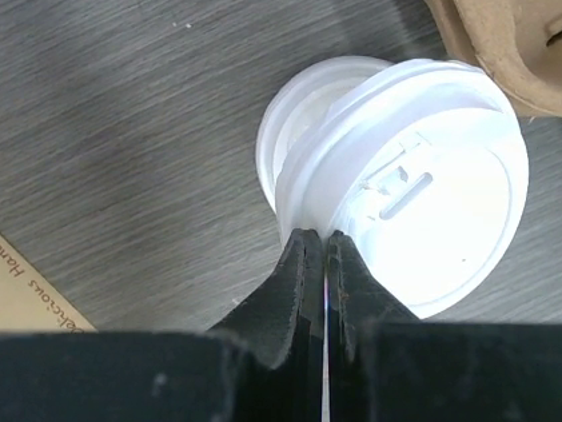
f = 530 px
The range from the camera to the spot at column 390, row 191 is 15.0 cm.
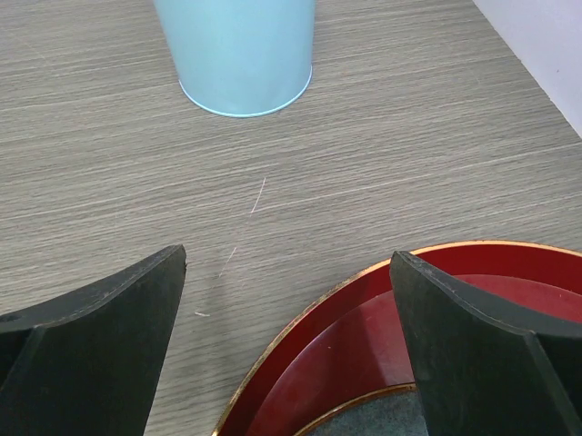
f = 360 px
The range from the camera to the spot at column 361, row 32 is 32.6 cm.
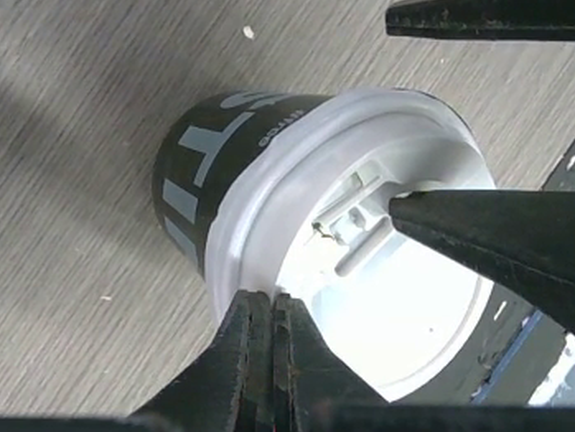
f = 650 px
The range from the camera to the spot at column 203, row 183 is 18.8 cm.
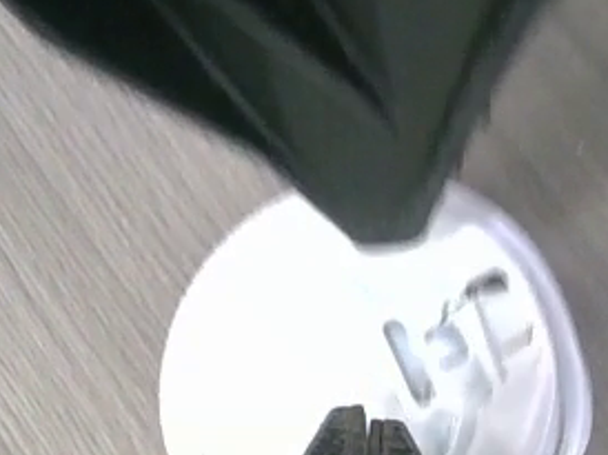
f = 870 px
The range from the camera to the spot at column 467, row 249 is 17.1 cm.
